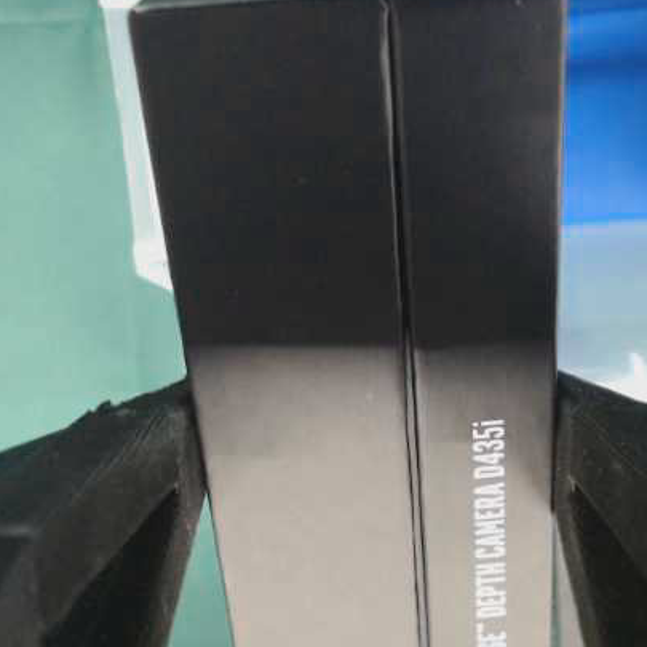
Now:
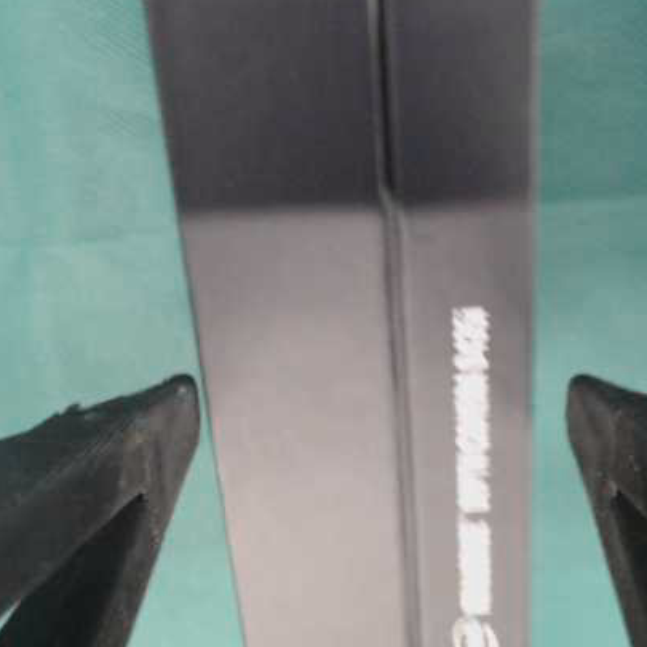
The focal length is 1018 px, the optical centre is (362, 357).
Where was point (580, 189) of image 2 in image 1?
hidden
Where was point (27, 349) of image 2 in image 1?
hidden
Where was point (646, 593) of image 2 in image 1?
on the gripper
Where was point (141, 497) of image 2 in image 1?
on the gripper
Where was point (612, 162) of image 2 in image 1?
hidden
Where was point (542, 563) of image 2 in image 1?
out of view
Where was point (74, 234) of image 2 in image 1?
hidden
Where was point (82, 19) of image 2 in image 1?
hidden
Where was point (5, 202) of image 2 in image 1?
hidden
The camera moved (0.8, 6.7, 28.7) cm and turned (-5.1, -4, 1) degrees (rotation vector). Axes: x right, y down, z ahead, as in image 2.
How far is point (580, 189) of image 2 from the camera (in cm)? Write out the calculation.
Match in image 1: hidden, so can't triangulate
Depth by eye: about 24.1 cm
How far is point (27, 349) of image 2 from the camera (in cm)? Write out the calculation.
Match in image 1: hidden, so can't triangulate
Depth by eye: about 25.1 cm
